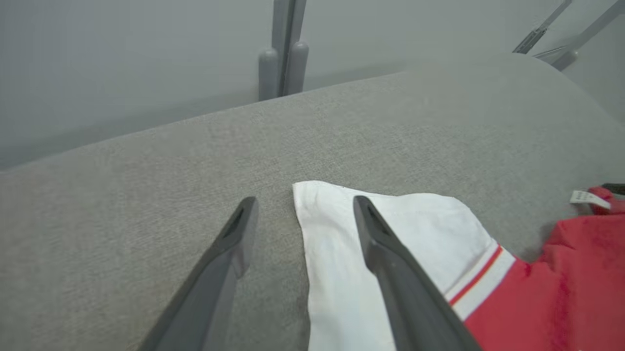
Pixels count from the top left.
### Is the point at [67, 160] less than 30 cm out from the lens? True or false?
True

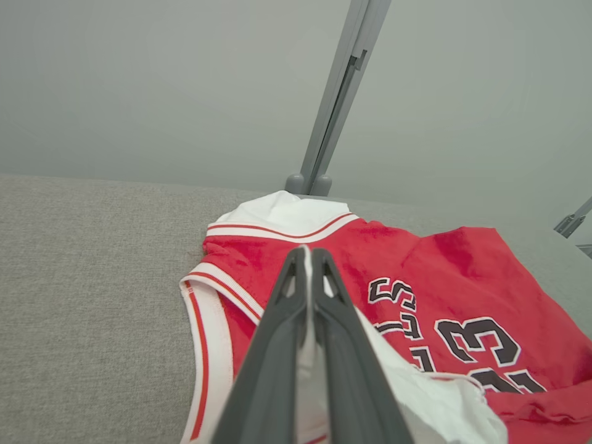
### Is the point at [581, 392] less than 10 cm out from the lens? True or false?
False

